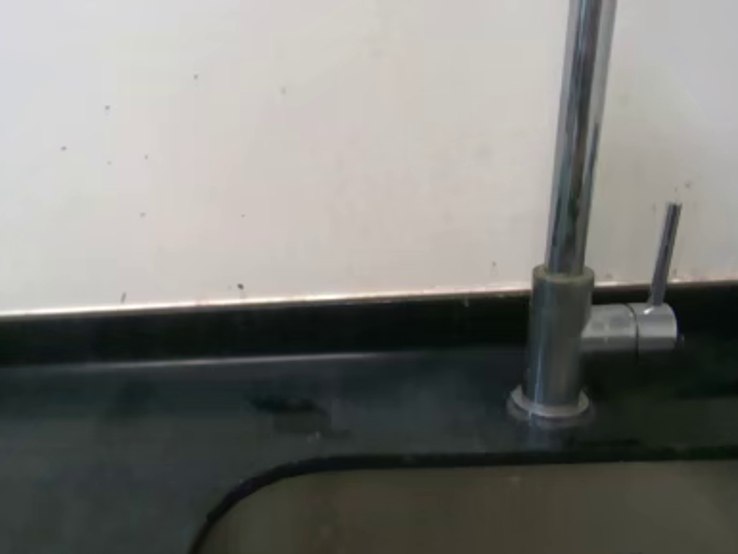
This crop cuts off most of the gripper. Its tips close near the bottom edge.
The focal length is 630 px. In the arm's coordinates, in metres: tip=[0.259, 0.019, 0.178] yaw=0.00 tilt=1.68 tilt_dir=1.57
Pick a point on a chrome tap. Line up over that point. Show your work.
Chrome tap: pixel (568, 192)
Spot straight below the gripper: below the image
Offset right in the image ≈ 0.131 m
Offset up in the image ≈ 0.305 m
Image right, in the arm's axes = (cos(yaw), sin(yaw)) = (cos(0.00), sin(0.00)) = (1.000, 0.000)
Image up, in the arm's axes = (-sin(yaw), cos(yaw)) = (0.000, 1.000)
Move = offset right × image right + offset up × image up = 0.131 × (1.000, 0.000) + 0.305 × (0.000, 1.000) = (0.131, 0.305) m
Goal = tip + move = (0.259, 0.019) + (0.131, 0.305) = (0.390, 0.324) m
Distance to move = √(0.131² + 0.305²) = 0.332 m
Lined up to begin with (within 0.02 m)? 0.332 ≥ 0.02, so no
